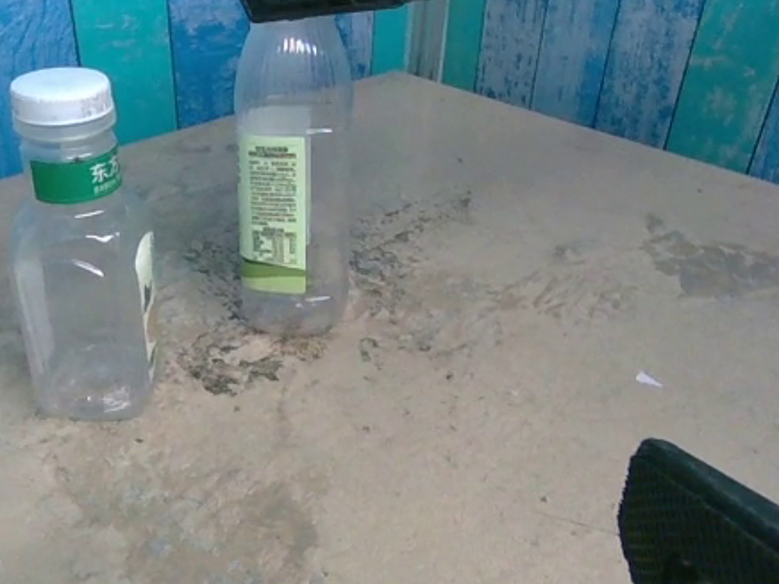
In the camera view, which side of the matte white cap at pixel (59, 95), right or left, faces toward the gripper? -> right
Suppose the labelled bottle at pixel (293, 74) stays put and the matte white cap at pixel (59, 95) gets nudged away from it. Seen from the camera, does the matte white cap at pixel (59, 95) slide left or right? -> left
